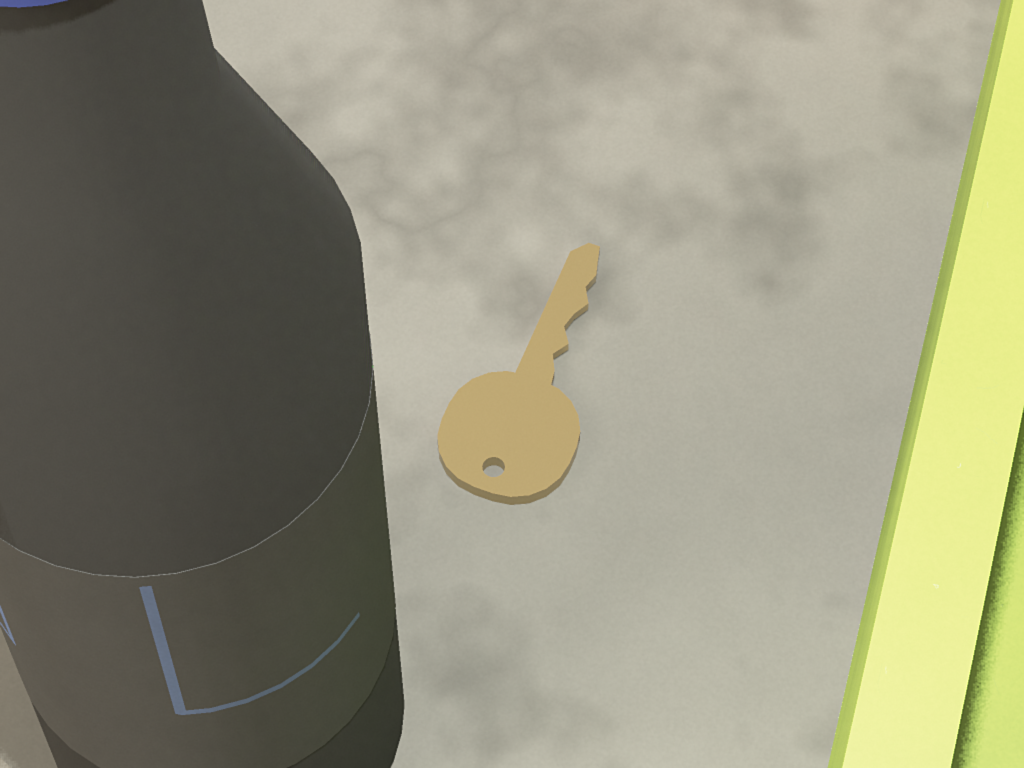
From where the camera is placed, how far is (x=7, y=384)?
0.319 meters

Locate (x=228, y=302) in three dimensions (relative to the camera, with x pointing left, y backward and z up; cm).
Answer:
(3.3, -31.6, 0.9)

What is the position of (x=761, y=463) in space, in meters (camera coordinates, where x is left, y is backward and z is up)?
(-0.044, -0.485, -0.014)

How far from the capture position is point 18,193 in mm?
297

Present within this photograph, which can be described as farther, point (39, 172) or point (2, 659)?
point (2, 659)

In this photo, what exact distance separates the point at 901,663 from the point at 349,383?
0.077 m

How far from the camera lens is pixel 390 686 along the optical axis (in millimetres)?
435

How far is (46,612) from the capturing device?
0.365 m

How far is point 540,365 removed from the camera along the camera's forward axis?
1.613 ft

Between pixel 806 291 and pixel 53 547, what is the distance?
198mm

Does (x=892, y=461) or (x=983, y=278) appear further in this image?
(x=892, y=461)

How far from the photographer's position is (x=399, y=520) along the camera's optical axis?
1.573 feet

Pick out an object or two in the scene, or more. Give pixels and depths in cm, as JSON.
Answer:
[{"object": "key", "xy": [521, 407], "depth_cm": 48.7}]

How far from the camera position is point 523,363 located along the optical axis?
49.2cm

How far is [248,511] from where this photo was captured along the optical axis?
1.118ft

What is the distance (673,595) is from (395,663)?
6.0 cm

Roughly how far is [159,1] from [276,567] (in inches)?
3.97
